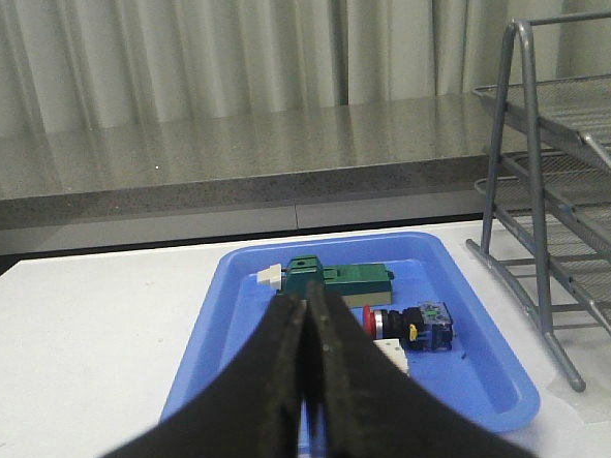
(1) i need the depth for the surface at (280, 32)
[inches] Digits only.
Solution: 46.0
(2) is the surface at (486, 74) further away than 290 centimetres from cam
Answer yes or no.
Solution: no
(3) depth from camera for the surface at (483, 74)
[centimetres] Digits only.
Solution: 120.8
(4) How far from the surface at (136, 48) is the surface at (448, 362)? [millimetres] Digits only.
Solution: 1088
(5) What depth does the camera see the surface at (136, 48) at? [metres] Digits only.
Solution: 1.213
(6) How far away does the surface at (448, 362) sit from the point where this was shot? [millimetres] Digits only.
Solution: 434
